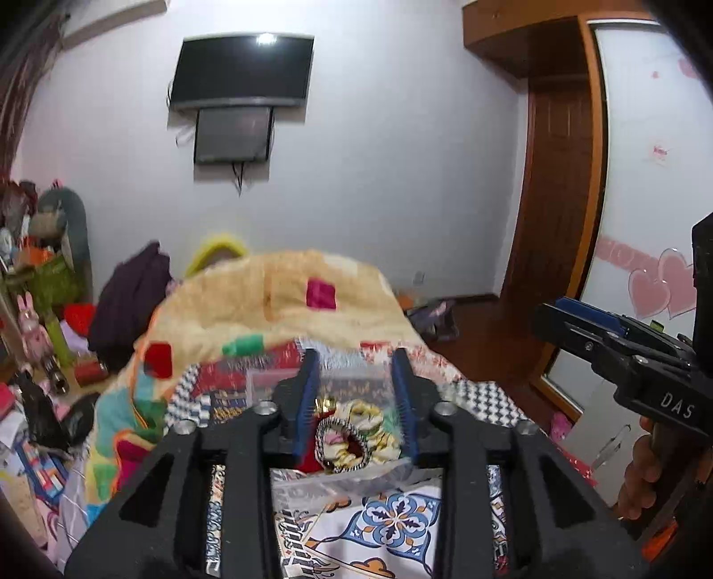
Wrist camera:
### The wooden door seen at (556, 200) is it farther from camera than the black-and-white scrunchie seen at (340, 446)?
yes

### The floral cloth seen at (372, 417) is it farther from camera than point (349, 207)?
no

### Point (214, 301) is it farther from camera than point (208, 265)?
no

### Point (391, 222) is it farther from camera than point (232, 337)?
yes

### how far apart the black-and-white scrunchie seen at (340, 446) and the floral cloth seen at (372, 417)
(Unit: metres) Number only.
0.05

